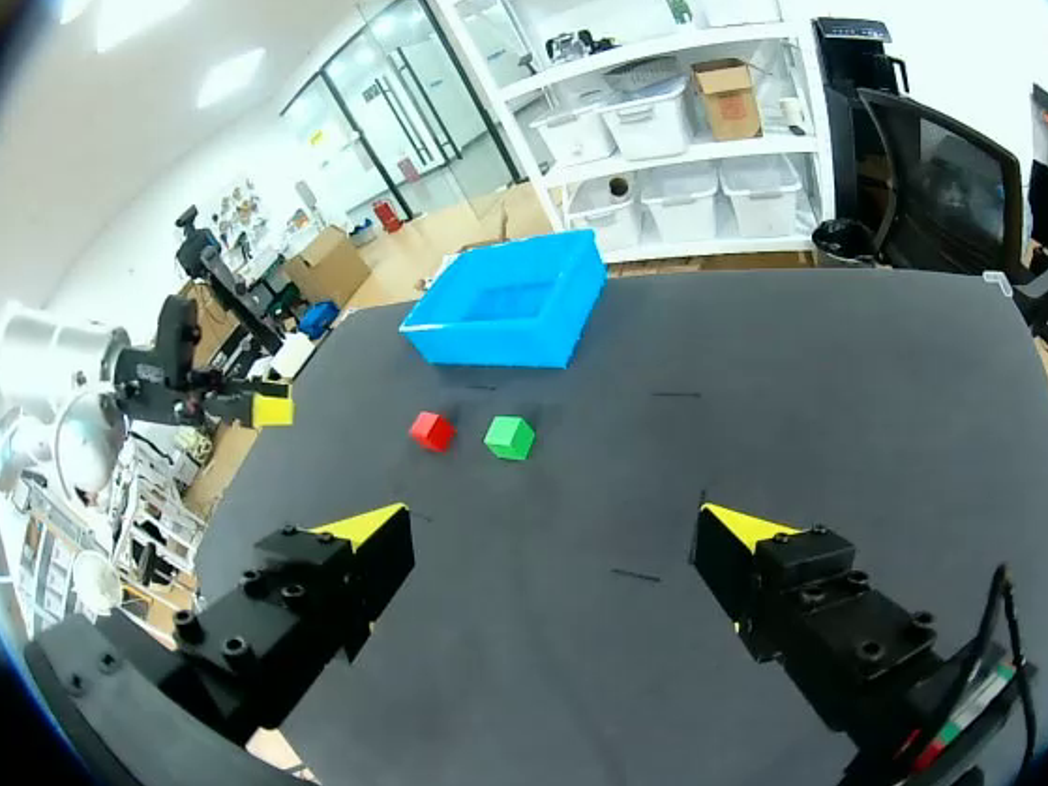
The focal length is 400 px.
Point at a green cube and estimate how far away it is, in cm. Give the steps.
Location: (510, 436)
Endpoints: (490, 430), (531, 446)
Size in the image = √((531 − 490)² + (446 − 430)²) = 44 px
Real size ≈ 4.1 cm
Depth = focal length × real size ÷ size in the image = 400 × 4.1 ÷ 44 = 37.3 cm
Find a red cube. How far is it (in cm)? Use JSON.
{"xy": [432, 430], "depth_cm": 39.4}
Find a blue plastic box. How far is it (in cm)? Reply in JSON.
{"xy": [510, 304], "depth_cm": 54.2}
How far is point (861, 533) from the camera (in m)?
0.199
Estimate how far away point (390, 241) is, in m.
3.724
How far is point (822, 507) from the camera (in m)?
0.225
